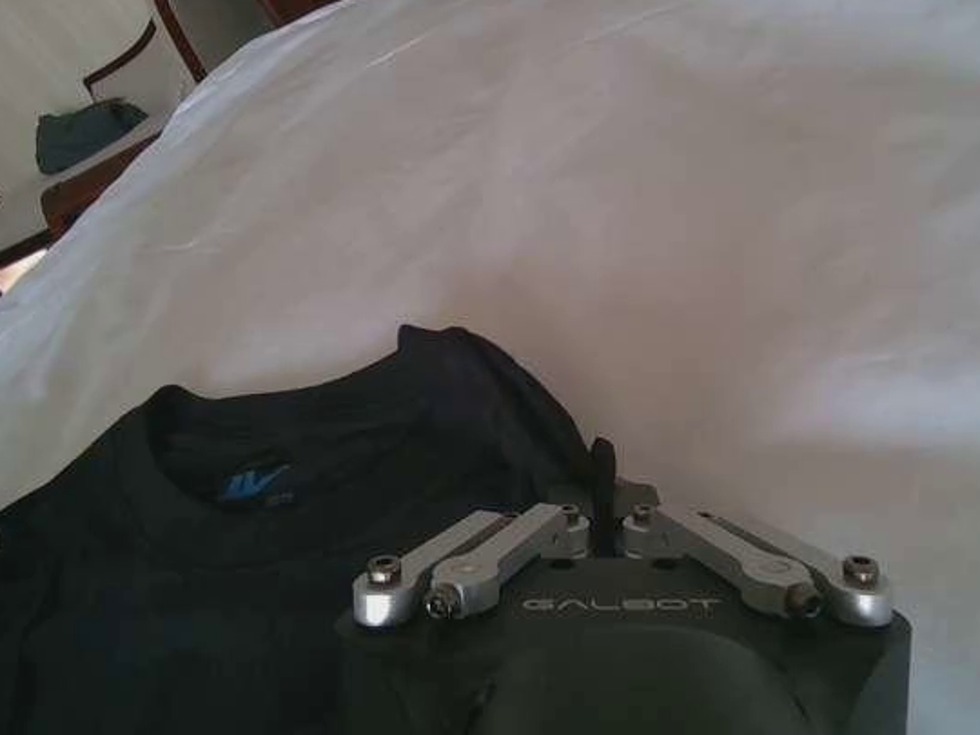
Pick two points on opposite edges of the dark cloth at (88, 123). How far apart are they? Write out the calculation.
Actual size ≈ 43.6 cm
Opposite edges: (36, 150), (130, 103)
Size in the image = √((130 − 36)² + (150 − 103)²) = 105 px
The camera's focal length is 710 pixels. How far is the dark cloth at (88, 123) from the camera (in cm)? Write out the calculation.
Depth = focal length × actual size / size in the image = 710 × 43.6 / 105 = 294.8 cm
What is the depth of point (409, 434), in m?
0.282
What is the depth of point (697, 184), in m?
0.312
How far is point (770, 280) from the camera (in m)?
0.253
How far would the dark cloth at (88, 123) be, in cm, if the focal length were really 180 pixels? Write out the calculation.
Depth = focal length × actual size / size in the image = 180 × 43.6 / 105 = 74.7 cm
